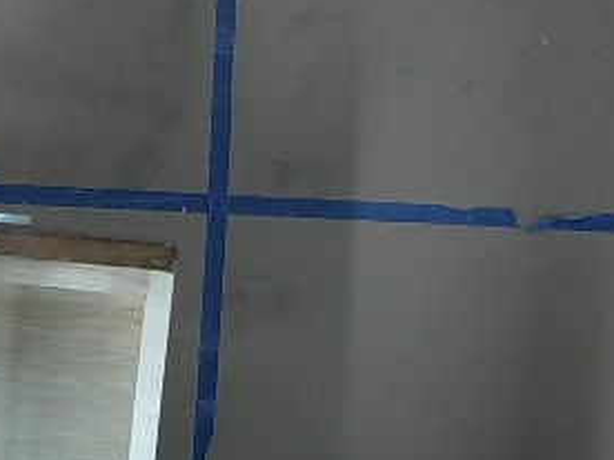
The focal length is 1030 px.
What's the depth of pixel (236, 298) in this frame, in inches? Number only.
20.8
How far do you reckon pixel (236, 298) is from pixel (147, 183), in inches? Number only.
2.9
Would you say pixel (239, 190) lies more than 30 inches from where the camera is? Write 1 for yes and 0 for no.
0
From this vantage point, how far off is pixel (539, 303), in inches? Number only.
21.5
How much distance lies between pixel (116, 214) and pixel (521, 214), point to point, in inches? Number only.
8.2
